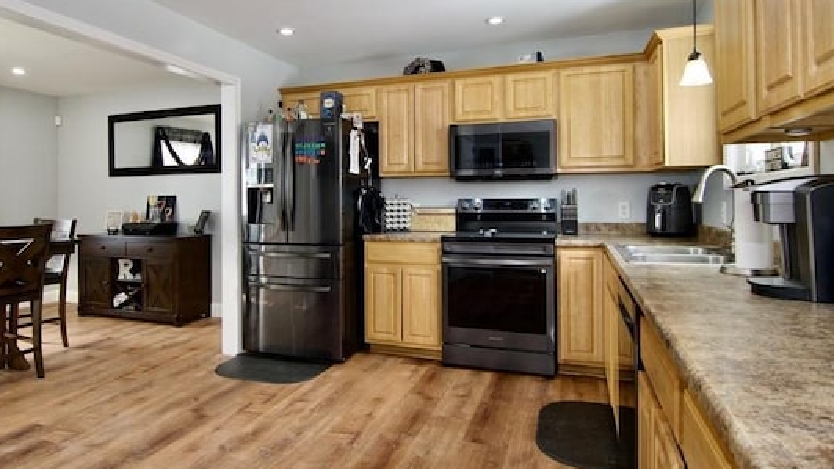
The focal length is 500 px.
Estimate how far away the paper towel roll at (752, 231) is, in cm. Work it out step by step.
Endpoints: (752, 185), (757, 270)
Actual size ≈ 28.9 cm
Size in the image = √((757 − 752)² + (270 − 185)²) = 85 px
Depth = focal length × actual size / size in the image = 500 × 28.9 / 85 = 170.0 cm
